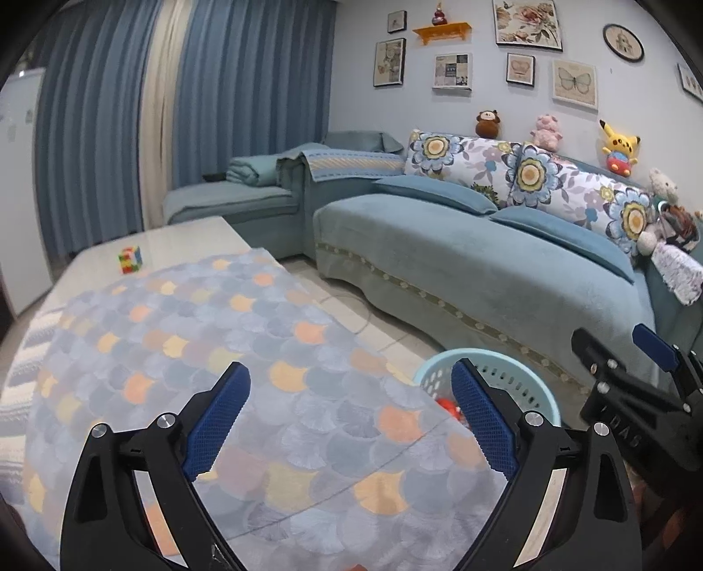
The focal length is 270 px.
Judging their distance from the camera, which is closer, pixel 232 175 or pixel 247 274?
pixel 247 274

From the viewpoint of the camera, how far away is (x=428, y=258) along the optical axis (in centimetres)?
85.5

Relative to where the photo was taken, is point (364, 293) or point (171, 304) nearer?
point (171, 304)

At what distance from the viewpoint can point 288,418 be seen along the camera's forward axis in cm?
25.4

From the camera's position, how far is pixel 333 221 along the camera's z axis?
119.3 centimetres

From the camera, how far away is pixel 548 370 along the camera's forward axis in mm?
610

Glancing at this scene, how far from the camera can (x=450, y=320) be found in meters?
0.848

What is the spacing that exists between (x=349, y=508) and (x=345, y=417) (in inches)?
4.06

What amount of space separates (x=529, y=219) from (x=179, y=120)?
2372 mm

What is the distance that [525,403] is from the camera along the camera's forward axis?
1.300 ft

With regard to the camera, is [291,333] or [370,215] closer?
[291,333]

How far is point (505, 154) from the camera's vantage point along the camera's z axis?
1046 millimetres

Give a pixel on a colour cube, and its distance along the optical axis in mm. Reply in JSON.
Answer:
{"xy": [131, 259], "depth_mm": 530}

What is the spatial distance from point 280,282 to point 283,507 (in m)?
0.406

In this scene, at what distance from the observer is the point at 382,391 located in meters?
0.296

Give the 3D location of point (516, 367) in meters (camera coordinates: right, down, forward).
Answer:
(0.308, 0.143, 0.424)

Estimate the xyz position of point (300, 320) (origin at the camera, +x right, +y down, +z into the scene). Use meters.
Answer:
(-0.079, 0.046, 0.410)

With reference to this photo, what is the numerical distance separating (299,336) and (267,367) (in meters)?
0.074
